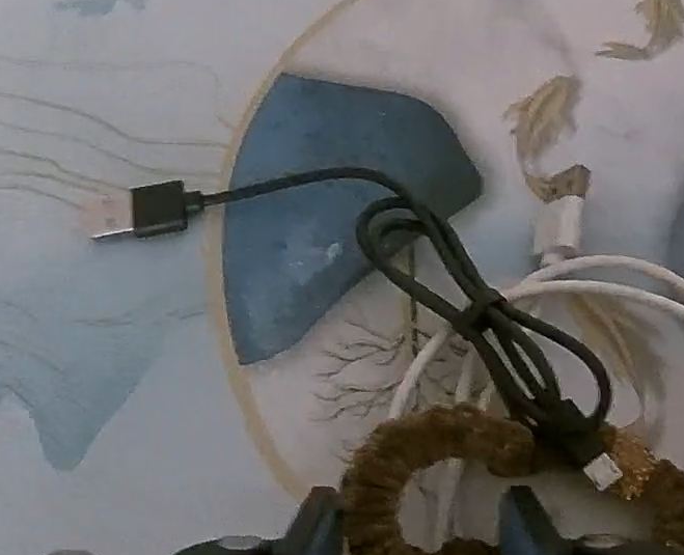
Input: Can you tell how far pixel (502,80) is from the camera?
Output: About 231 mm.
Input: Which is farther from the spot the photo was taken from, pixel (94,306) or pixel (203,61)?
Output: Pixel (203,61) is the farther one.
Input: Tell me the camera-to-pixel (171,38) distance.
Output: 242 mm from the camera.
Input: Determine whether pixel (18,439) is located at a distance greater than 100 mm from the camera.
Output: yes
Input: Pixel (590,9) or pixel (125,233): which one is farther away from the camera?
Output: It's pixel (590,9).
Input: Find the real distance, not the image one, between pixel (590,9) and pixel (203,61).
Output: Close to 129 mm.
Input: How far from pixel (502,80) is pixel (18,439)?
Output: About 173 mm apart.
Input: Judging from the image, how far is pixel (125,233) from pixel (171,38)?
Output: Roughly 73 mm in a straight line.
